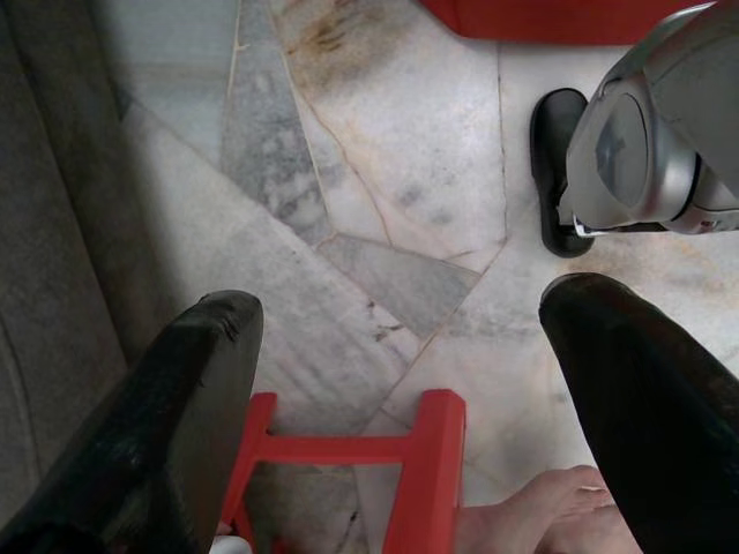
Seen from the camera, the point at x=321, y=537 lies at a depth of 77.4 cm.
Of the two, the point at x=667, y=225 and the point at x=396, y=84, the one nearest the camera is the point at x=667, y=225.
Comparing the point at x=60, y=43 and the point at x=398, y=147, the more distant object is the point at x=398, y=147.
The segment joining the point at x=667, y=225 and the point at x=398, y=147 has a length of 36.7 cm.
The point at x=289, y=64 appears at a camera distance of 55.1 cm.
